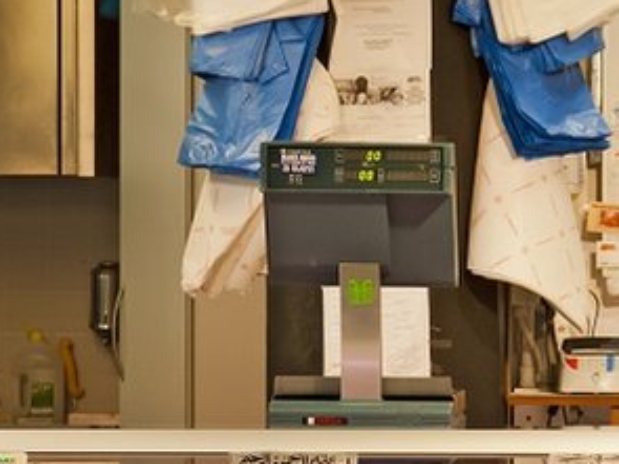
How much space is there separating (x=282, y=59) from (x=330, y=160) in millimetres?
1218

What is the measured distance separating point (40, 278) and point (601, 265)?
182 cm

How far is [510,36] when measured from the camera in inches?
197

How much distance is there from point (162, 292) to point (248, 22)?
1.80 meters

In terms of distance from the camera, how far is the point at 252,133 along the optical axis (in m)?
4.95

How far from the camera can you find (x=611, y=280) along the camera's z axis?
6554 millimetres

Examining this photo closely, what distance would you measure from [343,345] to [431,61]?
1749mm

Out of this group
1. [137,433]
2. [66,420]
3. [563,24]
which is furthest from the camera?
[66,420]

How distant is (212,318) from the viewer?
21.3 ft

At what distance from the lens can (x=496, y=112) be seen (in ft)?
17.0

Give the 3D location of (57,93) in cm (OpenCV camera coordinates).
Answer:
(-76, -42, 668)

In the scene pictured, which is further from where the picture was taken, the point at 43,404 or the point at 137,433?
the point at 43,404

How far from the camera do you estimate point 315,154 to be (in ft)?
12.4

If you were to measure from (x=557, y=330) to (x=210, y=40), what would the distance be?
1.70m

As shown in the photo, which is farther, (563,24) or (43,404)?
(43,404)

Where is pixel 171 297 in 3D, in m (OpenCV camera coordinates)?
(-0.41, 0.19, 6.54)

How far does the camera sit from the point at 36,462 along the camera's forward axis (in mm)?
3570

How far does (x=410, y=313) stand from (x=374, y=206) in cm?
163

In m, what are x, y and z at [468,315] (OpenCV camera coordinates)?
(0.40, 0.21, 5.46)

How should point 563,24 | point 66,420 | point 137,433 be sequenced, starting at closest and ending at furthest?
point 137,433 → point 563,24 → point 66,420

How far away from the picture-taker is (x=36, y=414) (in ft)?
22.9

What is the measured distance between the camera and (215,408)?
6.51 meters
